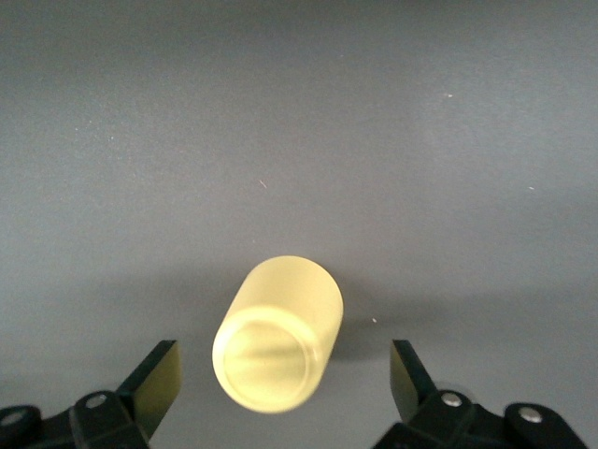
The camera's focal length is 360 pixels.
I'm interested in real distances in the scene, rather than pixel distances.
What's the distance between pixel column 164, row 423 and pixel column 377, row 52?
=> approx. 31 cm
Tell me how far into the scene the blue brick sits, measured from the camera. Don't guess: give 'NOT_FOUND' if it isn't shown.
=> NOT_FOUND
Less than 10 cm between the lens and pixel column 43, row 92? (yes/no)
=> no
